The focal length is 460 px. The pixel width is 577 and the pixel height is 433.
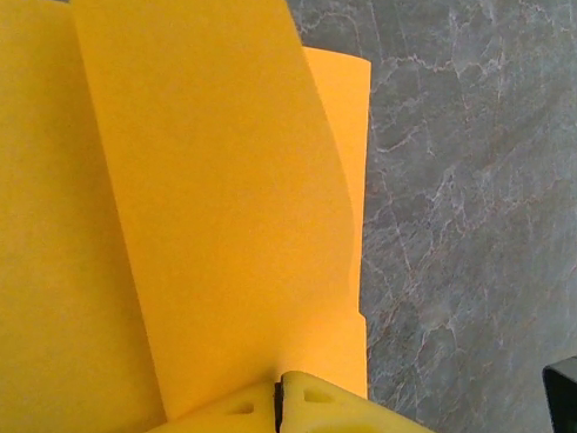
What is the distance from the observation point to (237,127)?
2.71 inches

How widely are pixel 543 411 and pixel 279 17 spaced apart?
25.0cm

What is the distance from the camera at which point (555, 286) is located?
0.732 ft

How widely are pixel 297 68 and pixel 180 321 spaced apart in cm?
4.4

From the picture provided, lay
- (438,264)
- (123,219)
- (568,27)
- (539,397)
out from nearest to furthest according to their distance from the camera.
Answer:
(123,219) → (438,264) → (568,27) → (539,397)

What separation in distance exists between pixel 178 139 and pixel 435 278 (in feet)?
0.325

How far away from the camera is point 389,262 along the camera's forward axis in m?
0.119

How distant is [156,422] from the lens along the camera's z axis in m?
0.073

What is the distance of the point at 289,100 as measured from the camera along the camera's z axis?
0.074 meters

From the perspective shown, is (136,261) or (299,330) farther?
(299,330)

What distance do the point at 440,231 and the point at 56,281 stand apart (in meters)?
0.107

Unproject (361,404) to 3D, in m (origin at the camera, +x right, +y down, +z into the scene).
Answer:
(0.012, 0.031, 0.076)

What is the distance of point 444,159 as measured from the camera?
0.438 feet

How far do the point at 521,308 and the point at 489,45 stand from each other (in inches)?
4.30

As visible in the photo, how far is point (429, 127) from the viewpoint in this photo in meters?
0.126

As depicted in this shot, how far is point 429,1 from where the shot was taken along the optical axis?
0.391ft

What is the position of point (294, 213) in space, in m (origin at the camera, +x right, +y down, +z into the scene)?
(0.001, 0.000, 0.081)

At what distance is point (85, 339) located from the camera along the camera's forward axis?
64 millimetres

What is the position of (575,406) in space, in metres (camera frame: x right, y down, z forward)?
(0.089, 0.059, 0.143)

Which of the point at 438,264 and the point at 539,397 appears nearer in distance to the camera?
the point at 438,264

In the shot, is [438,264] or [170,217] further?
[438,264]

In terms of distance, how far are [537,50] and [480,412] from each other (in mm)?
138

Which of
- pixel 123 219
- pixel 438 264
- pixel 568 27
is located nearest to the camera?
pixel 123 219
